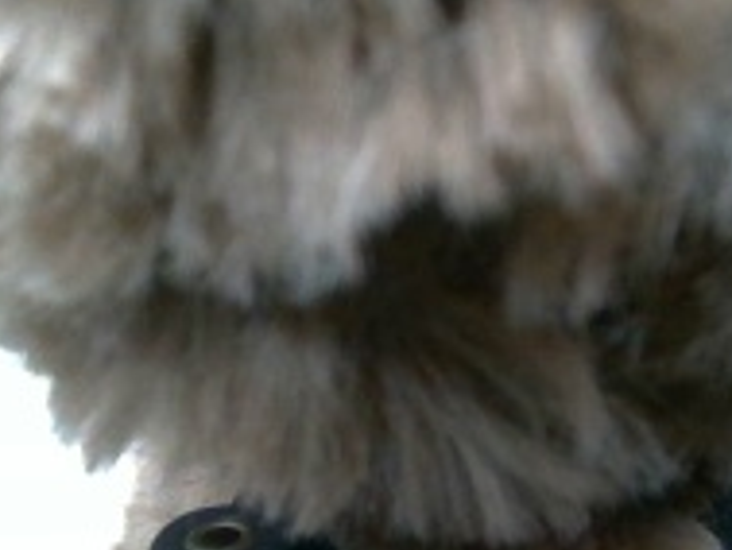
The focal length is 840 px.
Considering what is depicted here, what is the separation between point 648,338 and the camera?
58 millimetres

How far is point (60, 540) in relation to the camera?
1.909 feet

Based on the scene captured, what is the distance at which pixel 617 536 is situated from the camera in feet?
0.22

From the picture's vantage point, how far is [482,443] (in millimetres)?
62

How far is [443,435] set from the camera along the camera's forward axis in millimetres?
63

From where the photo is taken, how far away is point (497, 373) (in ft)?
0.20

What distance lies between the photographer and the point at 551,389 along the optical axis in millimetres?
60
